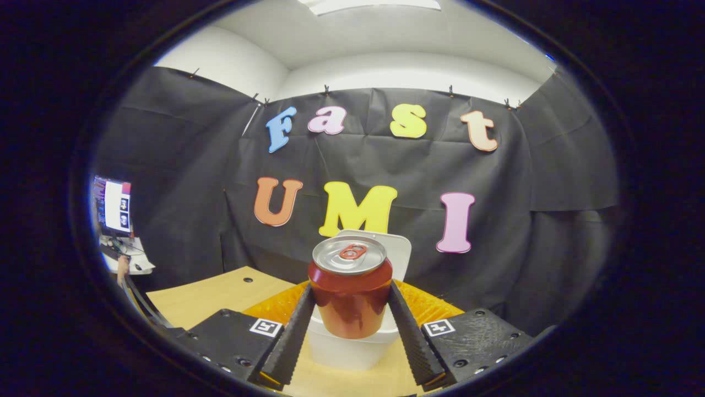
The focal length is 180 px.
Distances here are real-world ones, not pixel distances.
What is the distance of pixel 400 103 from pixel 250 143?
1021 mm

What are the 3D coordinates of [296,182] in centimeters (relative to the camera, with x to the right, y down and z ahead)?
(-31.2, -14.4, 91.1)

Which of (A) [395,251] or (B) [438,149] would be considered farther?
(B) [438,149]

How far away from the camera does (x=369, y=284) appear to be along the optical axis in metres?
0.101

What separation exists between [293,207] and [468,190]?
34.34 inches

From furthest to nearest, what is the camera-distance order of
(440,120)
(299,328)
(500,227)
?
(440,120) > (500,227) > (299,328)

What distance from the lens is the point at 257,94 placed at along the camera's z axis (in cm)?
99.2

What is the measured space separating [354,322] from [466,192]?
78.8 cm

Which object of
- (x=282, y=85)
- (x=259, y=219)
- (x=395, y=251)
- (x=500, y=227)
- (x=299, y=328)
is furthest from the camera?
(x=282, y=85)

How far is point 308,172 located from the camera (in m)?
0.909

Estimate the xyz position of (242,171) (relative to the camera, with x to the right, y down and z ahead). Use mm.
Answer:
(-740, -259, 975)

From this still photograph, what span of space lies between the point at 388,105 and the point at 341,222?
0.784 m

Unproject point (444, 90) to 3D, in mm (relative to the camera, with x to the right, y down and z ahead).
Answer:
(566, -824, 760)

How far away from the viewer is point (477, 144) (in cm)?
66.8

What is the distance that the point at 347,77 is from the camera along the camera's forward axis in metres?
0.998

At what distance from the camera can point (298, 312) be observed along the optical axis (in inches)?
3.21

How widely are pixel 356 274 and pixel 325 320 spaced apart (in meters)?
0.072

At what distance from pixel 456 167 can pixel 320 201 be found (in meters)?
0.696

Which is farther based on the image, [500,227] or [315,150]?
[315,150]

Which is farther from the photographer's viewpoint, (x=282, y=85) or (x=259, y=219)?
(x=282, y=85)

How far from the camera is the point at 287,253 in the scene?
0.855m

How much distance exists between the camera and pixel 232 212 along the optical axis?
3.089ft

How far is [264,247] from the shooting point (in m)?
0.885
